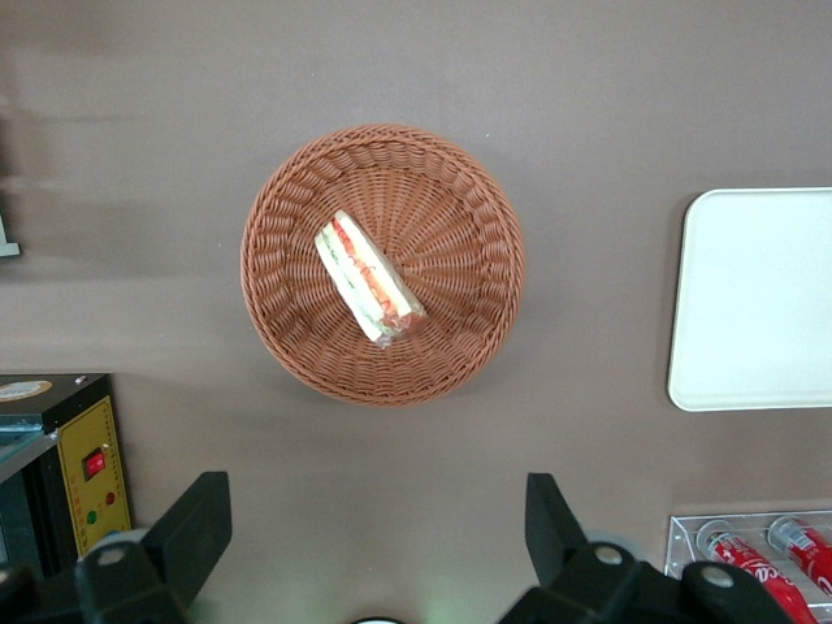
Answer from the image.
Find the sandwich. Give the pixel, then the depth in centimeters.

column 368, row 276, 48.2 cm

